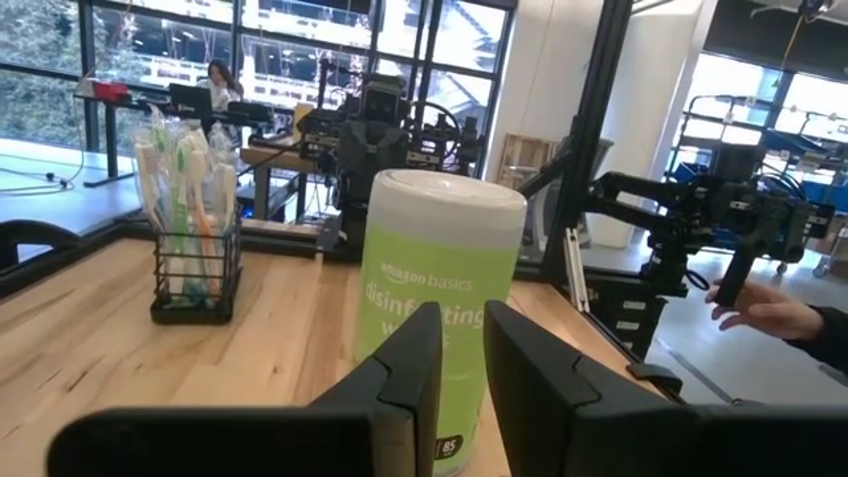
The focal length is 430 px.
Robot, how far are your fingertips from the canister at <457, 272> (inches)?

6.6 in

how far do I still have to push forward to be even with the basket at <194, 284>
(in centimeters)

32.4 cm

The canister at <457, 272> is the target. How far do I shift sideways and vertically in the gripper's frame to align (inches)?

right 0.4 in, down 2.2 in

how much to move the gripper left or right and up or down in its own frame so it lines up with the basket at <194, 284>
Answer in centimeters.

left 26.5 cm, down 14.6 cm

